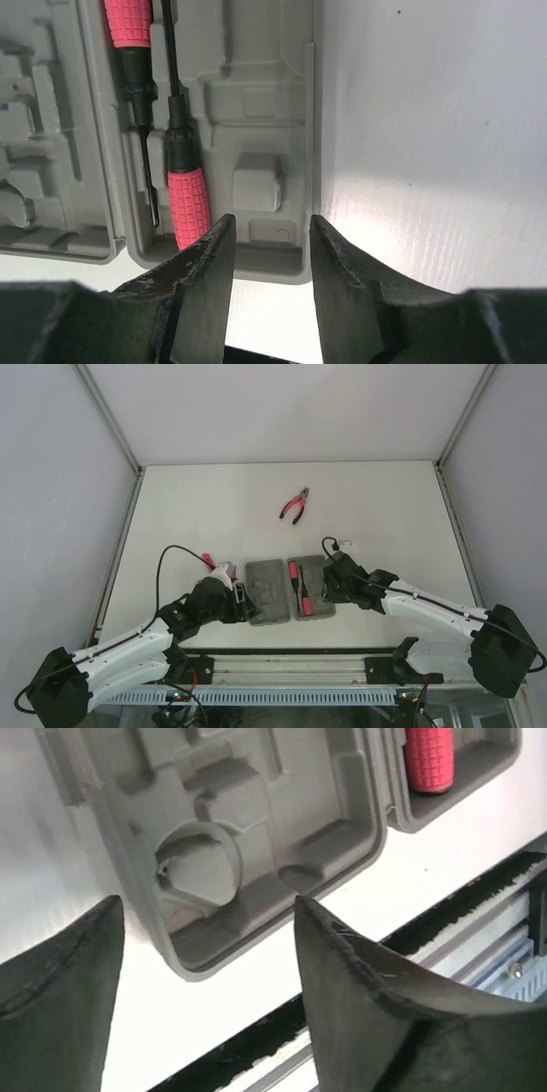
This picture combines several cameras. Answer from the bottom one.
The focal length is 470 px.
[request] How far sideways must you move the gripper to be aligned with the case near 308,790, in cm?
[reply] Best guess: 4.4 centimeters to the right.
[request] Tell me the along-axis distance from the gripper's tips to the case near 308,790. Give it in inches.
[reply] That'd be 2.8 inches.
